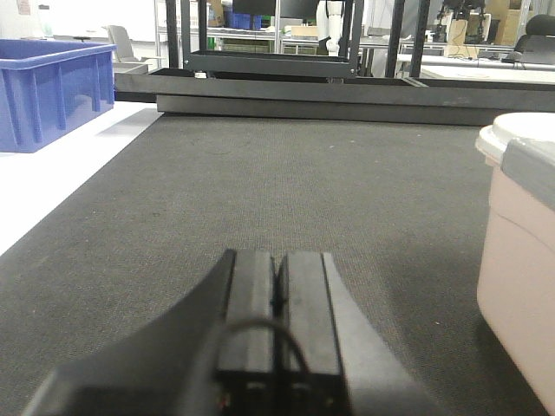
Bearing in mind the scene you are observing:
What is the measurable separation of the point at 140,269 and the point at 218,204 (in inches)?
6.44

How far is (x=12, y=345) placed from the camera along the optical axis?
289mm

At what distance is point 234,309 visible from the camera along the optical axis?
8.5cm

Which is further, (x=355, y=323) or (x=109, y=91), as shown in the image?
(x=109, y=91)

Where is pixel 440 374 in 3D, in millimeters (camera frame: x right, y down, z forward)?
(113, 123, 281)

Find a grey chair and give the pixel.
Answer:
(122, 44)

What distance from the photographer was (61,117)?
0.80 metres

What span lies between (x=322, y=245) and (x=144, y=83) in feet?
2.42

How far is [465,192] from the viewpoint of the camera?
0.59 metres

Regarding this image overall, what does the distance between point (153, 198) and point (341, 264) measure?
0.852ft

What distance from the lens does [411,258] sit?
1.379 ft

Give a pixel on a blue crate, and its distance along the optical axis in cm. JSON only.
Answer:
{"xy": [52, 91], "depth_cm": 77.8}

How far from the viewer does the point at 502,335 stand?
0.29 metres

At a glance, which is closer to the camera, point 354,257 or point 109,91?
point 354,257

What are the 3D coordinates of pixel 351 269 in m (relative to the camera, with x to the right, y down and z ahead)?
(0.078, 0.077, 0.399)

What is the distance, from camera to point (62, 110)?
79.7 cm

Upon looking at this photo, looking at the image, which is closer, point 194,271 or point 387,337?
point 387,337

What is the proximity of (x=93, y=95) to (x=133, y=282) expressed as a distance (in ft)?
2.14

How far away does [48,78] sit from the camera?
75.9 cm
